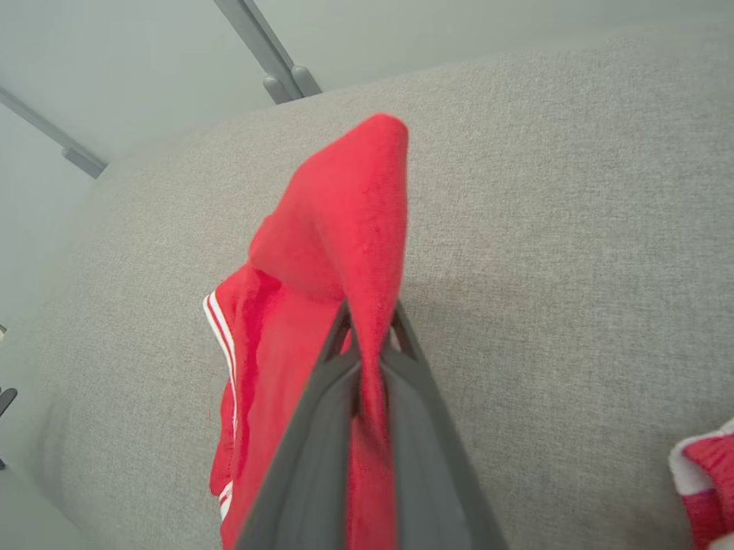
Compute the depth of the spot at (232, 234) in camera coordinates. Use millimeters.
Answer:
Approximately 332mm.
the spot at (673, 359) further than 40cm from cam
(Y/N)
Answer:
N
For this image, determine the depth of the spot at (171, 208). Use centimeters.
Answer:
About 40.7cm from the camera.
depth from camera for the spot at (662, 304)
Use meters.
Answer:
About 0.177m.
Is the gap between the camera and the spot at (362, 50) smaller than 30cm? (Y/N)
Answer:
N
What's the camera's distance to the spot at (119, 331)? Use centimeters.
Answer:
It's 34.9cm away.
